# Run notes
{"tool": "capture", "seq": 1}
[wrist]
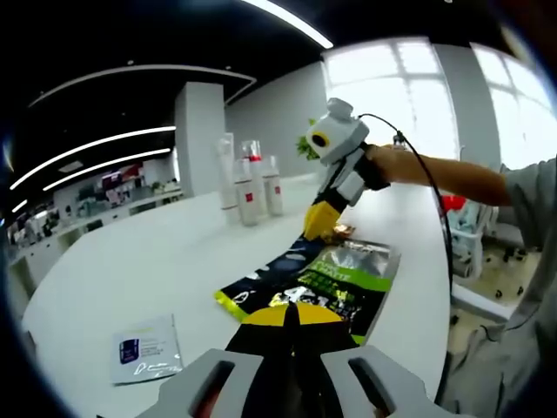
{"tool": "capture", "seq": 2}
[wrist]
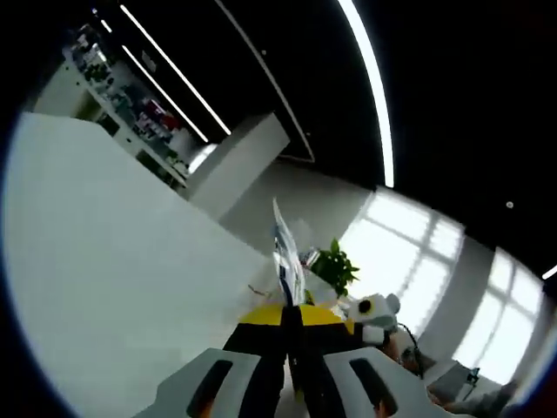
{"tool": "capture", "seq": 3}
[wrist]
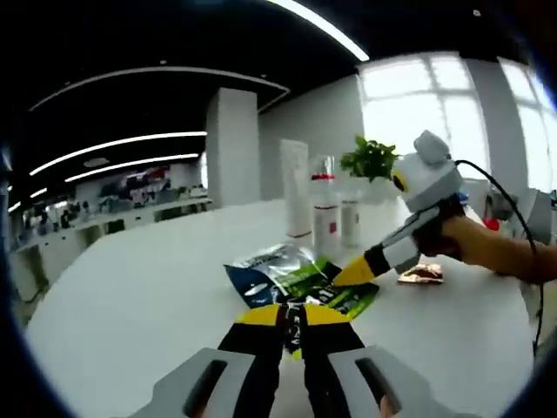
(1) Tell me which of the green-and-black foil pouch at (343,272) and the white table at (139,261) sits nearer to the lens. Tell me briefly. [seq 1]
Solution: Should be the green-and-black foil pouch.
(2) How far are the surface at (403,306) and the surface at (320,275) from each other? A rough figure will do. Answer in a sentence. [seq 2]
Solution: They're about 1693 mm apart.
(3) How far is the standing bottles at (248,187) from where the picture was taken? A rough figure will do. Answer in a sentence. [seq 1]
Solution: I'd say 319 mm.
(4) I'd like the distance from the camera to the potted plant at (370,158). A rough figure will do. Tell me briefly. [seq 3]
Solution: Estimated at 868 mm.
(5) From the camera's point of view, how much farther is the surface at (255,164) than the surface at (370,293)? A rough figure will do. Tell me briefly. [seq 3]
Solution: Estimated 2747 mm.
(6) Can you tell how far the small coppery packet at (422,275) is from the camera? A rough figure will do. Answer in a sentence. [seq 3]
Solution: It's about 181 mm away.
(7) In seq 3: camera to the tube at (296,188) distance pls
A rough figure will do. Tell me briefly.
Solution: Maybe 286 mm.
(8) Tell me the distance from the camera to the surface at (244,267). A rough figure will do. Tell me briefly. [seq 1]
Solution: Close to 190 mm.
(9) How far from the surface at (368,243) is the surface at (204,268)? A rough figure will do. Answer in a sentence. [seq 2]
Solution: It comes to 2478 mm.
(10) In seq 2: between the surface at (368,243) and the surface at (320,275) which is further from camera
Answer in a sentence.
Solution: It's the surface at (368,243).
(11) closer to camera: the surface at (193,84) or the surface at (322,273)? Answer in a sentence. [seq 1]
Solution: The surface at (322,273) is nearer.
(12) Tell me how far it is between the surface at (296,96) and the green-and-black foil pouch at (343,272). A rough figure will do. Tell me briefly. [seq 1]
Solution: Around 3008 mm.
